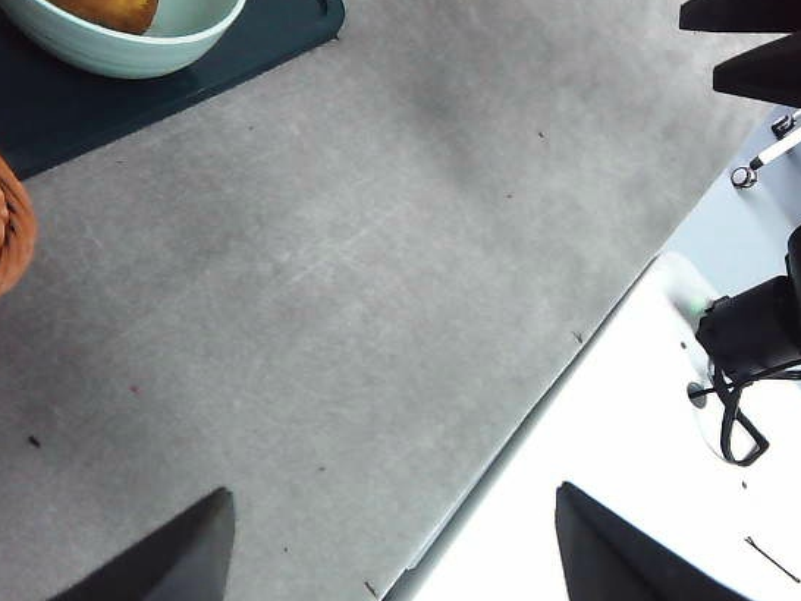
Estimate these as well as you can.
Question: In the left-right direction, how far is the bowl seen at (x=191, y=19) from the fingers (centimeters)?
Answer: 10.8 cm left to line up with the bowl seen at (x=191, y=19).

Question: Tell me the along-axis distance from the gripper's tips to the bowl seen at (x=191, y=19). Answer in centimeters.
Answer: It's 28.0 cm.

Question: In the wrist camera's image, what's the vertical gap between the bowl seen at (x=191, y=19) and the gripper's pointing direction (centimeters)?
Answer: 10.7 cm up in the wrist view.

